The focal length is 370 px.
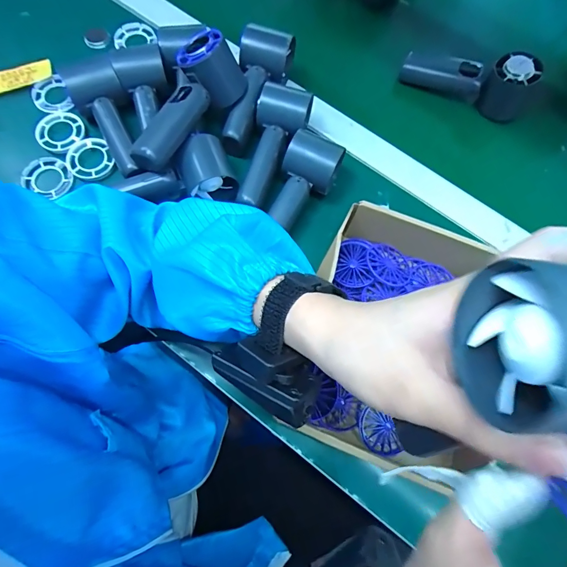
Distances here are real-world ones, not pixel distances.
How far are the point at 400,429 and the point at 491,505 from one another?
20.5 centimetres

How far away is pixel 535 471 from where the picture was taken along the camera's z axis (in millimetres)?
128

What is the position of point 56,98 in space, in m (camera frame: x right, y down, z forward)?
(-0.257, -0.209, 0.420)

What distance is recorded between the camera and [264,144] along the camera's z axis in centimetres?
39.4

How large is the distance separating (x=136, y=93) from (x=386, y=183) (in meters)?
0.289

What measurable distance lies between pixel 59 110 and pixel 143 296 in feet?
0.902

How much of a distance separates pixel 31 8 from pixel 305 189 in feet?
1.429

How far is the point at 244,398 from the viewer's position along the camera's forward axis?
0.356 meters

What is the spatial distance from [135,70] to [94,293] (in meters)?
0.268

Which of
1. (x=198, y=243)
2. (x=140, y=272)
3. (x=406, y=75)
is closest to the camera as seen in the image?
(x=198, y=243)

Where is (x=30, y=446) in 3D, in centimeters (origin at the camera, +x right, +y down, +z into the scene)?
(-13.5, 8.7, 19.8)

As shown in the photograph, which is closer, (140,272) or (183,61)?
(140,272)

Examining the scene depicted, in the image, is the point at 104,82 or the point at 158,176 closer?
the point at 158,176

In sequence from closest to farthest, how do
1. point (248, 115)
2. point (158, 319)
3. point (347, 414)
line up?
point (158, 319), point (347, 414), point (248, 115)

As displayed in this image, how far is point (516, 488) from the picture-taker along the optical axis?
0.139 meters

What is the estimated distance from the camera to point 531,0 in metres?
0.798

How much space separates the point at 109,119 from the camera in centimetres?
38.4

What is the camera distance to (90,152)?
0.411 m

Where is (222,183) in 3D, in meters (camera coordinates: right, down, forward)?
(-0.063, -0.105, 0.388)

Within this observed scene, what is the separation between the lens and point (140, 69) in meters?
0.399

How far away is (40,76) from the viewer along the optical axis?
432mm

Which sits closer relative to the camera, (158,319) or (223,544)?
(158,319)
